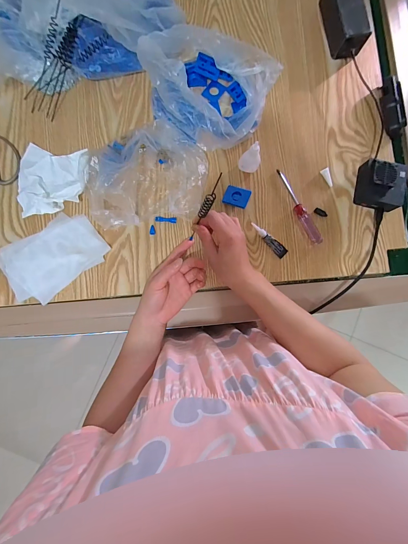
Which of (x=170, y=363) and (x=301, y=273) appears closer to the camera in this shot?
(x=170, y=363)

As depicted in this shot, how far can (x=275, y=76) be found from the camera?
0.44 meters

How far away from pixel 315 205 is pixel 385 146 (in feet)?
0.60

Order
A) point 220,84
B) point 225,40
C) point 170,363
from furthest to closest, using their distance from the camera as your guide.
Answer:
point 220,84 → point 225,40 → point 170,363

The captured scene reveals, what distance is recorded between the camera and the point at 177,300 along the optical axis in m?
0.44

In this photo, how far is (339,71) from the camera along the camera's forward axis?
0.52 metres

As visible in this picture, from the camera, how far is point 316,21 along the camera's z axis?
524 mm

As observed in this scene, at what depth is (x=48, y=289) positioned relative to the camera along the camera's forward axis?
1.450ft

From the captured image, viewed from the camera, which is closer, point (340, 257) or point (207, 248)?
point (207, 248)

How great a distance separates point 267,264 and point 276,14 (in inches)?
19.40

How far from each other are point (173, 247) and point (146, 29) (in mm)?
342

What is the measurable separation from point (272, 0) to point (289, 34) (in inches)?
3.09

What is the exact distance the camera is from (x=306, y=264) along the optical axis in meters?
0.48

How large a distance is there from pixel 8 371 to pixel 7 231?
126.5 cm

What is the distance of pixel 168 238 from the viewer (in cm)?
47.0

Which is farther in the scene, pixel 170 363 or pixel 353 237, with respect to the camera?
pixel 353 237

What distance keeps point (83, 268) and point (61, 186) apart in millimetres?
146

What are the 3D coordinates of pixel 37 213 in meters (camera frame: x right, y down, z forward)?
(-0.282, -0.099, 0.451)

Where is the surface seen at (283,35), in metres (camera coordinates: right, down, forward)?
(0.154, -0.460, 0.518)

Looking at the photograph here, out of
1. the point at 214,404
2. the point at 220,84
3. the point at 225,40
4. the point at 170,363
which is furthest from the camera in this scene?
the point at 220,84

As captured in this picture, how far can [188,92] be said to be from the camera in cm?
41.3

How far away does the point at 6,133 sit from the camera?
47.1 centimetres

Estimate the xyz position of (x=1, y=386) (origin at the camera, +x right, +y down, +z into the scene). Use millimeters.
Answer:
(-1032, 581, 1357)
